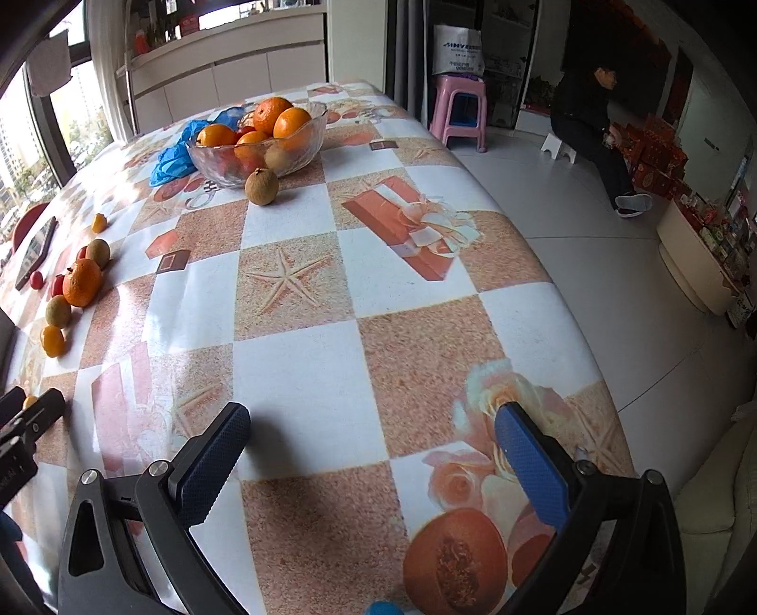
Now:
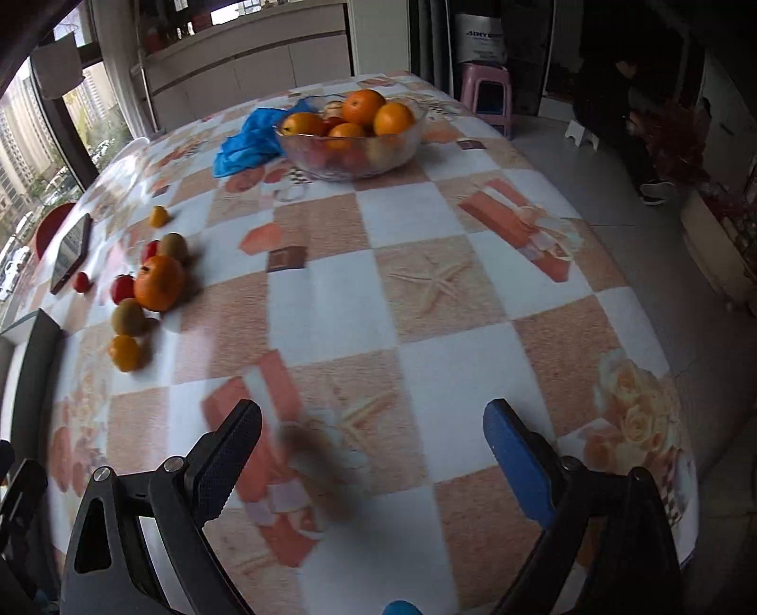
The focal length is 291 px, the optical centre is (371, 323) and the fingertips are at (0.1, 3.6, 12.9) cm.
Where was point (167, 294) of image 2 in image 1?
[85, 292]
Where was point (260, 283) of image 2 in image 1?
[149, 283]
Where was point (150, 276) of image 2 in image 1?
[71, 277]
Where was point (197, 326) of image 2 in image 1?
[101, 320]
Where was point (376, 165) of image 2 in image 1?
[273, 170]
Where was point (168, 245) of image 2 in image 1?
[92, 249]
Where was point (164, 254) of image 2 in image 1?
[89, 257]
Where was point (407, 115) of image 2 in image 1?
[301, 118]
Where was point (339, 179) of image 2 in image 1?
[238, 185]
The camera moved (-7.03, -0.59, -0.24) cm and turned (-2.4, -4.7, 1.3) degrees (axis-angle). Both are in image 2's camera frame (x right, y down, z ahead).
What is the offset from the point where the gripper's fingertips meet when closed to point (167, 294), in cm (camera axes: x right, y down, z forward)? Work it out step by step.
Match in image 1: (85, 292)
Lens distortion: too large to triangulate
Depth by eye ≈ 15.0 cm
Right of the camera ≈ -12.8 cm
Down from the camera ≈ -1.8 cm
Offset = (right, down, depth) − fingertips = (-12.8, -1.8, 15.0) − (0.1, 3.6, 12.9) = (-12.9, -5.4, 2.1) cm
If I closed now, would that point be between the fingertips? no
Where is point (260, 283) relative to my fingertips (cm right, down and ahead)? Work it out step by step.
Match in image 1: (149, 283)
Lens distortion: too large to triangulate
Depth by eye ≈ 16.6 cm
Right of the camera ≈ -6.7 cm
Down from the camera ≈ -2.4 cm
Offset = (right, down, depth) − fingertips = (-6.7, -2.4, 16.6) − (0.1, 3.6, 12.9) = (-6.8, -6.0, 3.7) cm
If I closed now, would that point be between the fingertips? no
